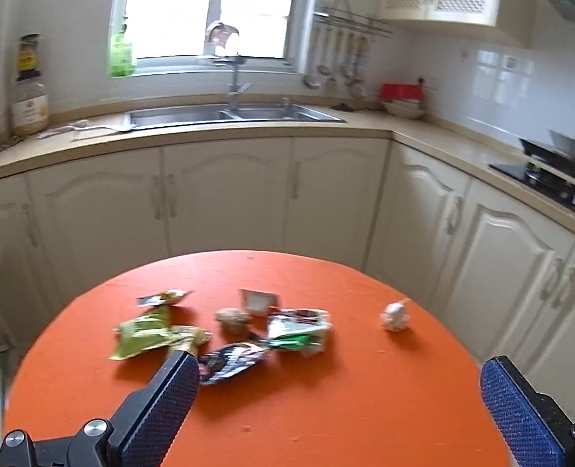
How far does the spot at (274, 13) sit from the spot at (311, 36) in centimeters?
24.9
How far does the spot at (67, 212) sit from the spot at (209, 306) in centimeters?
83.1
How far does the spot at (176, 167) sit from the spot at (397, 348) in centimeters?
94.1
